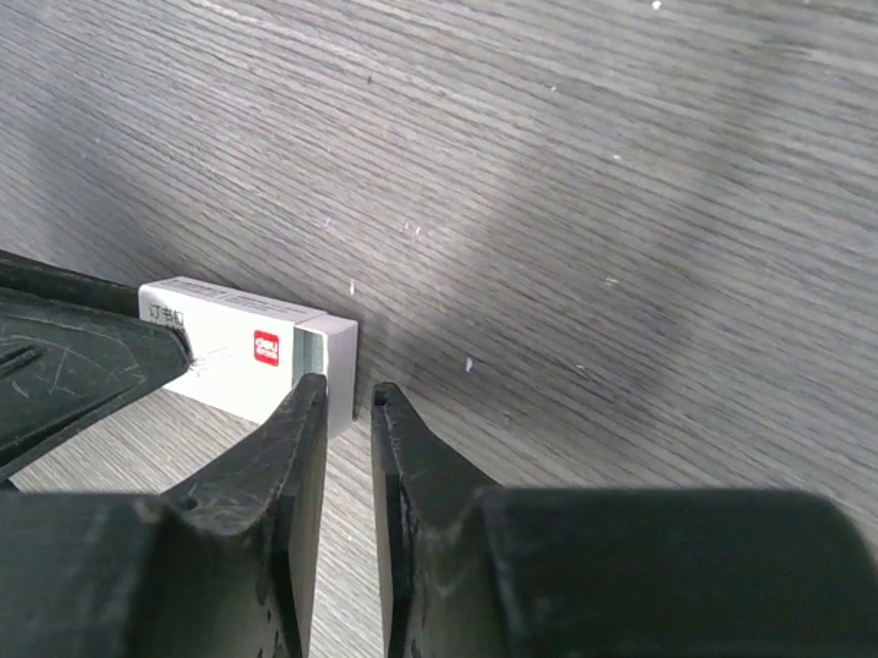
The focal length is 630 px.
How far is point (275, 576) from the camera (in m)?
0.065
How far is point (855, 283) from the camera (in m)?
0.101
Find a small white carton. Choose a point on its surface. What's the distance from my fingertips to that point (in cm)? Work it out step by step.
Where the fingertips would meet: pixel (347, 393), depth: about 14.9 cm
Small white carton: pixel (264, 341), depth: about 15.6 cm
Forward = object depth - fingertip depth = 15.6 - 14.9 = 0.7 cm
Right of the fingertips: about -2.1 cm
Down from the fingertips: about -1.2 cm
Distance = sqrt(forward^2 + right^2 + down^2) = sqrt(0.7^2 + (-2.1)^2 + (-1.2)^2) = 2.5 cm
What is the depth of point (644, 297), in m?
0.119
